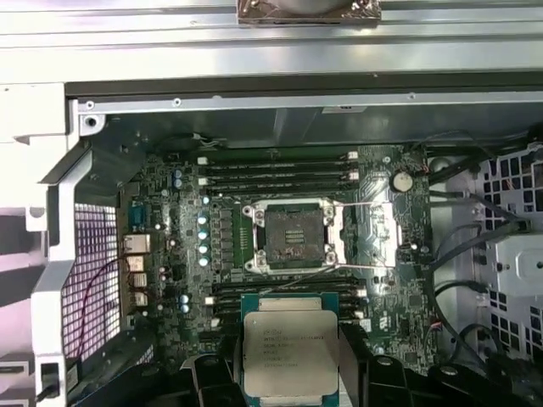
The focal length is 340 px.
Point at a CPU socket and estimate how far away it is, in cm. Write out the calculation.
Position in the image: (297, 239)
Opposite edges: (253, 238), (340, 234)
Size in the image = √((340 − 253)² + (238 − 234)²) = 87 px
Physical size ≈ 8.7 cm
Distance from the camera = focal length × physical size ÷ size in the image = 340 × 8.7 ÷ 87 = 34.0 cm
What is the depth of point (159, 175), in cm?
34.2
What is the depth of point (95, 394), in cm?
9.1
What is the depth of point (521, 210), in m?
0.306
